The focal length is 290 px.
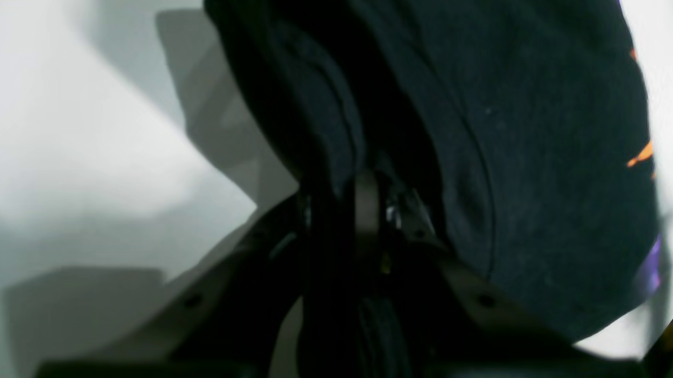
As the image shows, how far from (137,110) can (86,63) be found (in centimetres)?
2.0

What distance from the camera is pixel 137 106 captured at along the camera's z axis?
0.332 feet

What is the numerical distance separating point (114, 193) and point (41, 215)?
0.021 metres

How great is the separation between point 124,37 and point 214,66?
29 millimetres

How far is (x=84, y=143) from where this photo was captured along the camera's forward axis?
0.095 m

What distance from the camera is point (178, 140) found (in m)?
0.106

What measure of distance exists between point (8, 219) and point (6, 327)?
0.114ft

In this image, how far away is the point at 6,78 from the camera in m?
0.088

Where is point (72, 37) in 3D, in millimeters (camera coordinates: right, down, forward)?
(-85, -49, 95)

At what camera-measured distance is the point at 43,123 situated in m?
0.091

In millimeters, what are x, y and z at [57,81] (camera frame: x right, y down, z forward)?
(-88, -34, 93)

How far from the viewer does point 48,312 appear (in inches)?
3.72

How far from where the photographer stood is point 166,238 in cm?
10.5

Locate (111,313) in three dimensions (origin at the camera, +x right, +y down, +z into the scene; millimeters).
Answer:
(-77, 43, 100)

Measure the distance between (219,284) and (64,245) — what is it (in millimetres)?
70

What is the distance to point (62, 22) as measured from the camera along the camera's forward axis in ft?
0.308

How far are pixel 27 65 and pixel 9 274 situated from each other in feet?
0.214

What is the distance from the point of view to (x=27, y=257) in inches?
3.63
